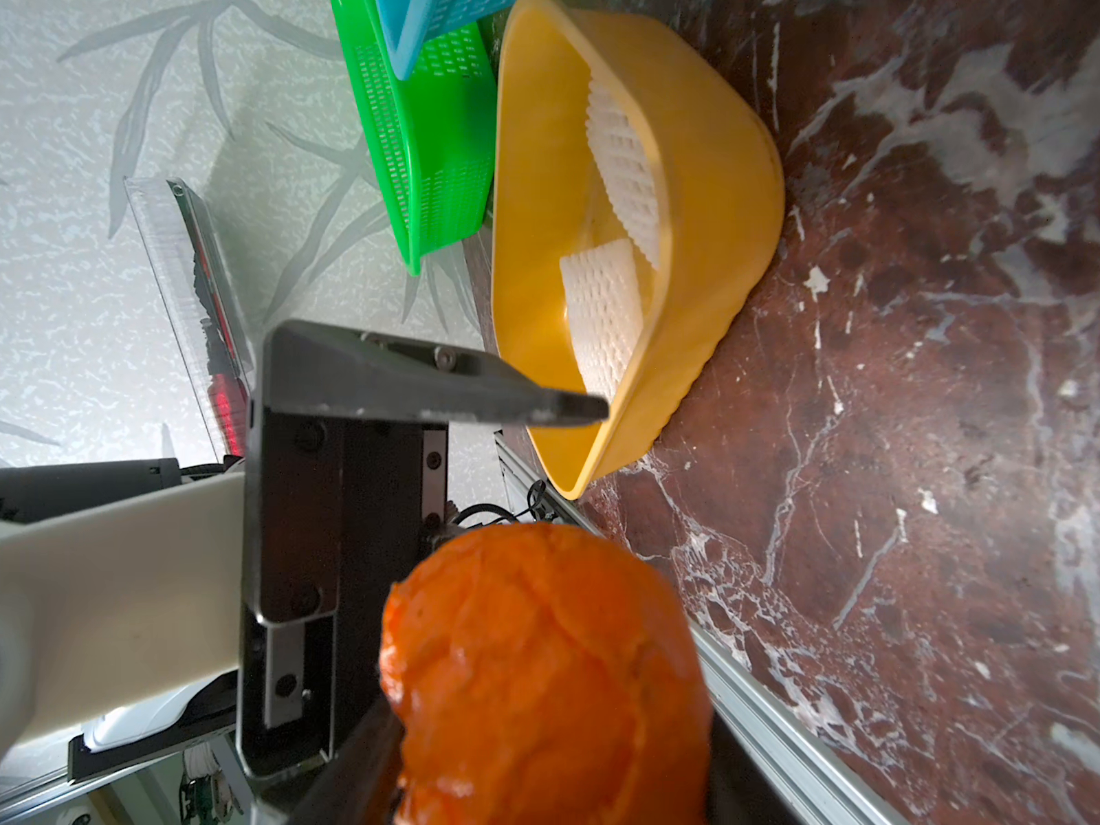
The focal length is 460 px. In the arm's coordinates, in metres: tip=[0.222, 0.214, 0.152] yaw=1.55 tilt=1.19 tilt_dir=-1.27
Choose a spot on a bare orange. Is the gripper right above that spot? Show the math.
Bare orange: at (544, 671)
Where the gripper would land: (1005, 460)
Gap right in the image ≈ 0.010 m (measured in the arm's xy plane; from this camera angle, the point appears left of the landing spot)
Gap up in the image ≈ 0.036 m (measured in the arm's xy plane; from this camera angle, the point appears below the landing spot)
Image right, in the arm's axes = (cos(yaw), sin(yaw)) = (cos(1.55), sin(1.55)) = (0.021, 1.000)
Image up, in the arm's axes = (-sin(yaw), cos(yaw)) = (-1.000, 0.021)
Move = gap right · image right + gap up · image up = 0.010 · (0.021, 1.000) + 0.036 · (-1.000, 0.021) = (-0.036, 0.011) m
New position = tip + move = (0.222, 0.214) + (-0.036, 0.011) = (0.186, 0.225) m
Length of the move = √((-0.036)² + 0.011²) = 0.038 m
Lined up (within 0.02 m)? 0.038 ≥ 0.02, so no
